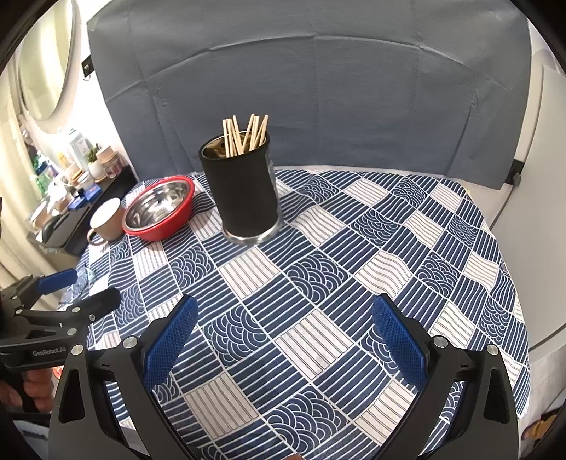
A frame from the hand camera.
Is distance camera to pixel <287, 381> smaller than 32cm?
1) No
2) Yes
2
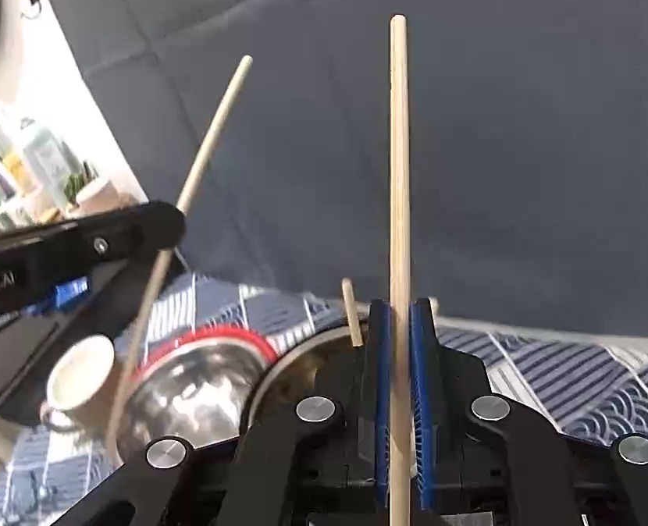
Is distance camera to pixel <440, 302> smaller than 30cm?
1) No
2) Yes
1
